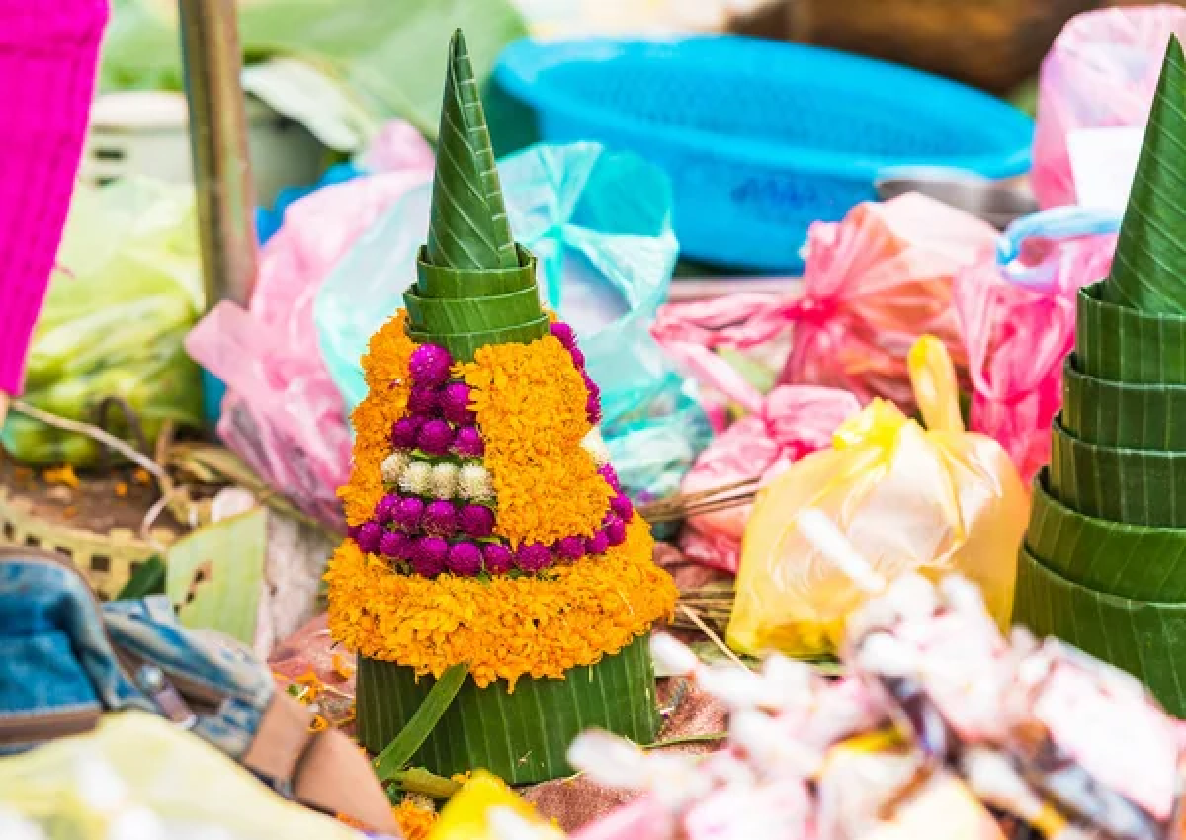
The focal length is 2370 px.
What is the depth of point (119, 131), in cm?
182.5
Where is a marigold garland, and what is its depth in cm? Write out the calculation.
Location: (501, 613)
Edges: (331, 621), (675, 601)
Span in the image = sqrt((675 - 331)**2 + (621 - 601)**2) = 345 px
True span ~ 15.5 cm
Distance from the camera = focal length * true span / span in the image = 2370 * 15.5 / 345 = 106.5 cm
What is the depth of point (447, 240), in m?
1.067
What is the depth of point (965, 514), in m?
1.196
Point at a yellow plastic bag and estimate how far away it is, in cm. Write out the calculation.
Location: (882, 518)
Edges: (728, 637), (993, 439)
Span in the image = sqrt((993 - 728)**2 + (637 - 439)**2) = 331 px
True span ~ 16.9 cm
Distance from the camera = focal length * true span / span in the image = 2370 * 16.9 / 331 = 121.0 cm
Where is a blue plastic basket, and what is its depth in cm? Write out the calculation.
Location: (762, 131)
Edges: (501, 84), (1026, 159)
Span in the image = sqrt((1026 - 501)**2 + (159 - 84)**2) = 530 px
True span ~ 49.3 cm
Distance from the camera = focal length * true span / span in the image = 2370 * 49.3 / 530 = 220.5 cm
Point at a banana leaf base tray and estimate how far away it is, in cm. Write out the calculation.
Location: (514, 716)
Edges: (360, 728), (657, 708)
Span in the image = sqrt((657 - 360)**2 + (728 - 708)**2) = 298 px
True span ~ 13.6 cm
Distance from the camera = focal length * true span / span in the image = 2370 * 13.6 / 298 = 108.2 cm
